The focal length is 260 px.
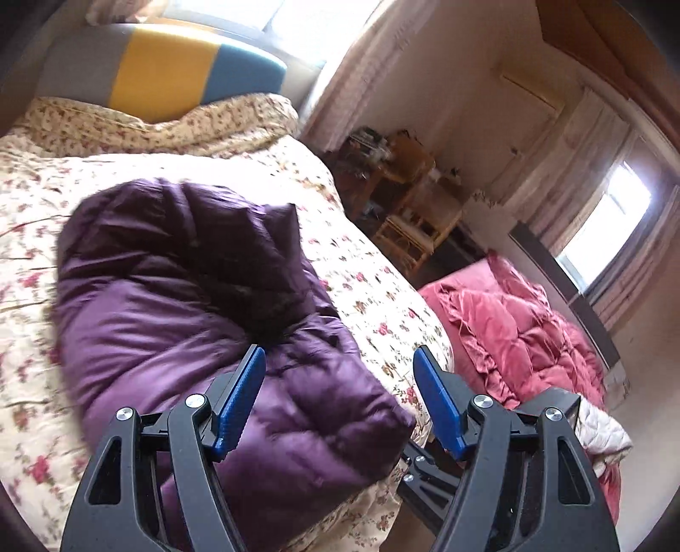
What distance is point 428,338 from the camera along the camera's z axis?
0.463 meters

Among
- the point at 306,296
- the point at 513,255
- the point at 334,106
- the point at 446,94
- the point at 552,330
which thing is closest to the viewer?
the point at 306,296

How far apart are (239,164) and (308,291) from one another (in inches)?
28.29

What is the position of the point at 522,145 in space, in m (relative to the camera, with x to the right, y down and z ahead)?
(1.868, -1.419, 1.924)

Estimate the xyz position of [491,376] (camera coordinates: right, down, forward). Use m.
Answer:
(0.453, 0.280, 0.658)

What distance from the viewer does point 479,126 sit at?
2.136m

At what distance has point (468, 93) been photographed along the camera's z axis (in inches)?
76.47

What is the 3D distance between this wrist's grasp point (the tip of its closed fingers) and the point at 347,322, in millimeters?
258

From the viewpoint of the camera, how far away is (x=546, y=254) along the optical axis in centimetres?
196.3

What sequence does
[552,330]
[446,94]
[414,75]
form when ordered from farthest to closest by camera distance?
[446,94] > [414,75] > [552,330]

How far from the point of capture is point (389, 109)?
1.736 m

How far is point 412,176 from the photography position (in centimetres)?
182.3

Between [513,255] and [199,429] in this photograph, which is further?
[513,255]

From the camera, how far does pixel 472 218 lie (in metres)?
2.406

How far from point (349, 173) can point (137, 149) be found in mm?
1338

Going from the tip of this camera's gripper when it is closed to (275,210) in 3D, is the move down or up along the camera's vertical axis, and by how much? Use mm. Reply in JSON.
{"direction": "up", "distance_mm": 87}

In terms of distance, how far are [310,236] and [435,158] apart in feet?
8.730

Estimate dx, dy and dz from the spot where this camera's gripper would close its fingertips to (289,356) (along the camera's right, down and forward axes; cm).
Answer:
(-3.2, 1.1, 2.9)

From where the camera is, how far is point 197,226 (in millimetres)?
158

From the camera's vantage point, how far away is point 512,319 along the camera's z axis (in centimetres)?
79.1

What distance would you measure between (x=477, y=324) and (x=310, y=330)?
746mm

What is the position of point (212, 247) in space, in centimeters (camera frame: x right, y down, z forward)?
(-8.7, -2.5, 16.1)

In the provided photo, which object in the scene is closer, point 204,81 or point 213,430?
point 213,430

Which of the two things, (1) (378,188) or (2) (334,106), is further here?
(1) (378,188)

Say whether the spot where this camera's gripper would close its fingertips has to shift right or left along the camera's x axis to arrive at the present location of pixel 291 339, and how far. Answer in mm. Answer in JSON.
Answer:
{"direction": "left", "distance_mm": 32}

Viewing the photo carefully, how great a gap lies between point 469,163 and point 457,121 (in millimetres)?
503

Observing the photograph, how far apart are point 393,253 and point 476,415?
1.635m
